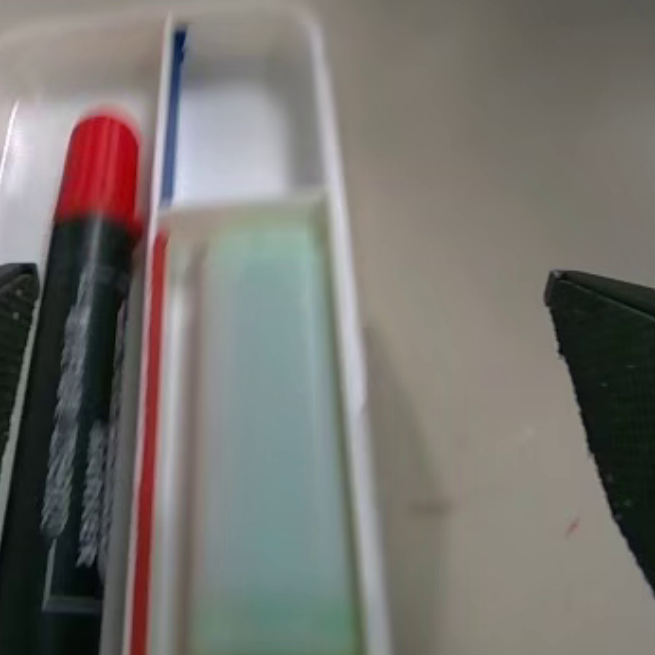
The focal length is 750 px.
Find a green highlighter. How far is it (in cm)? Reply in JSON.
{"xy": [273, 616], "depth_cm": 12.6}
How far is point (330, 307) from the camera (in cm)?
15.7
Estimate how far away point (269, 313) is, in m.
0.160
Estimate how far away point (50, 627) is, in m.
0.126
